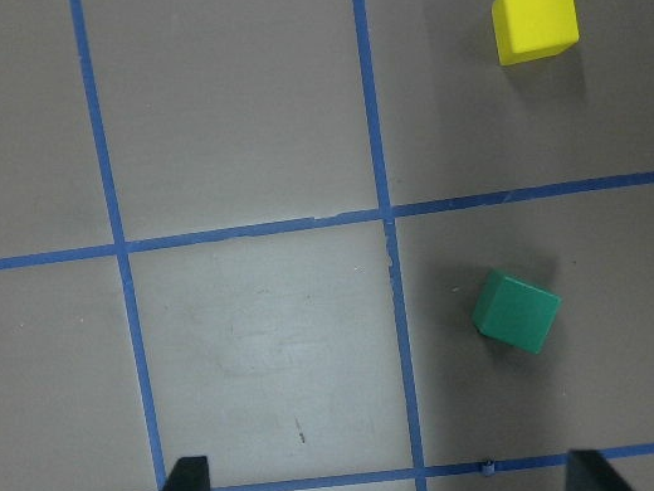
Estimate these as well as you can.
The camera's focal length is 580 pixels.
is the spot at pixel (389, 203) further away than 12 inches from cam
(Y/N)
Y

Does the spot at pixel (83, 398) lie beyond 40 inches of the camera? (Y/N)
N

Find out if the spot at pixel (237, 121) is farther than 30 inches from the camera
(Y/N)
N

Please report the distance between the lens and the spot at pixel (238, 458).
around 21.2 inches

